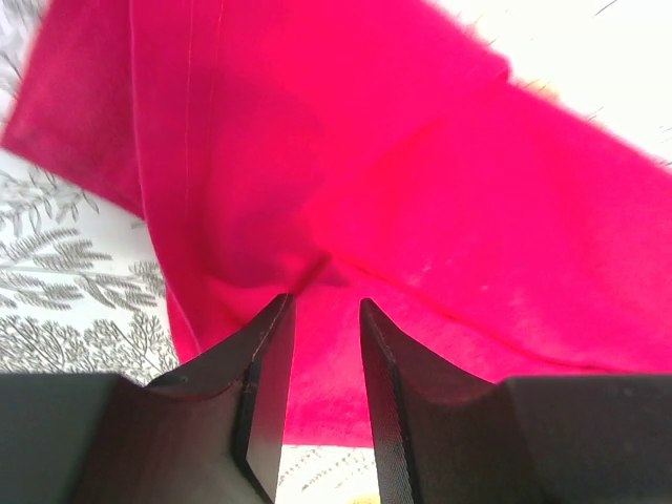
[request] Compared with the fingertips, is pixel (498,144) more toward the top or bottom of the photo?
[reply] top
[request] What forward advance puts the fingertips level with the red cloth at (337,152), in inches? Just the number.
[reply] 1.0
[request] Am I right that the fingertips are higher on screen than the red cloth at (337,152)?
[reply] no
